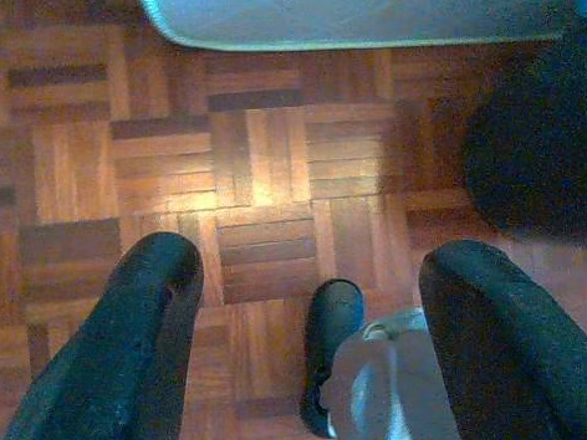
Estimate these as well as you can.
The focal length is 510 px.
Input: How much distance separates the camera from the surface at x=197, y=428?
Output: 24.5 inches.
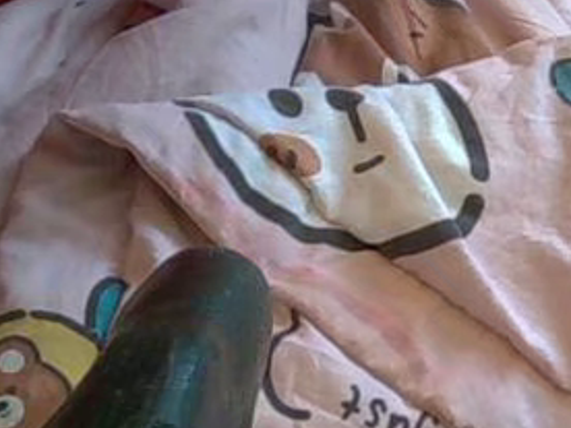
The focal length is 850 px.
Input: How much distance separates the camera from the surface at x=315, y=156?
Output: 16.1 inches.
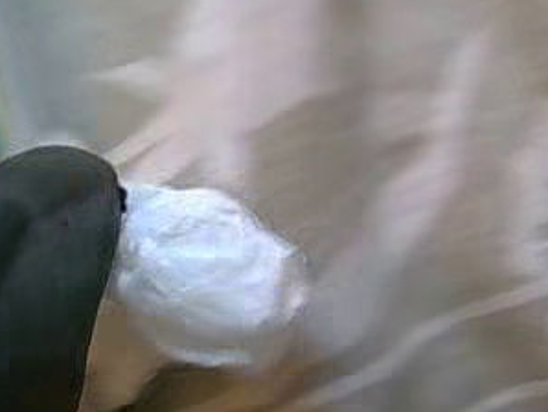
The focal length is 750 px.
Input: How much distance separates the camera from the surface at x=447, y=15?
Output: 4.3 inches.
